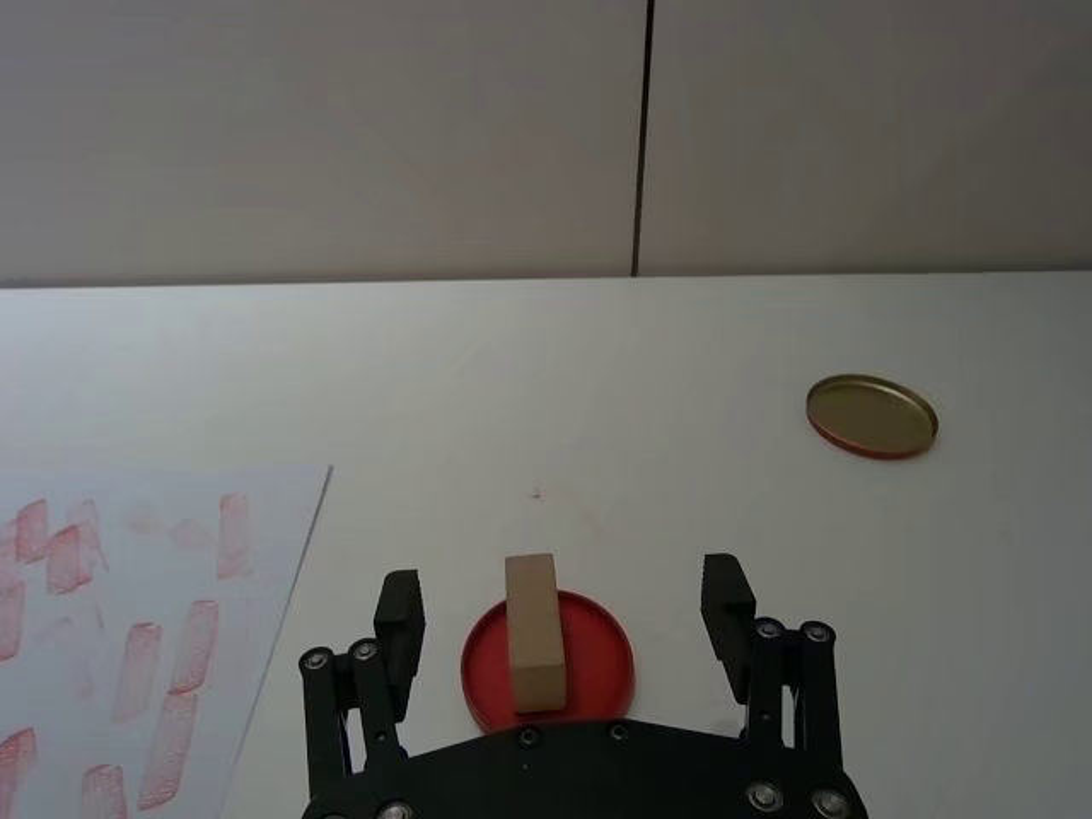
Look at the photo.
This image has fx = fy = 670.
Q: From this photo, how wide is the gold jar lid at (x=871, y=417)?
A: 6.8 centimeters
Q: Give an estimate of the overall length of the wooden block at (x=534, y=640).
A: 5.4 centimeters
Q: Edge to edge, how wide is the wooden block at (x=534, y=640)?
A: 1.8 centimeters
